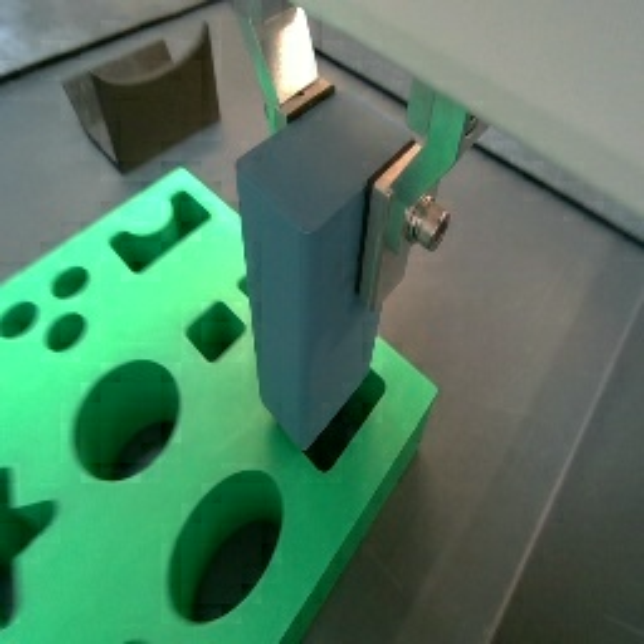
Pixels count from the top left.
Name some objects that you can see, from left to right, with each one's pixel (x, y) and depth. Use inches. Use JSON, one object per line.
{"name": "brown arch block", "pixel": [139, 104], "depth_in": 14.3}
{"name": "green shape sorting board", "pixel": [149, 491], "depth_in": 7.0}

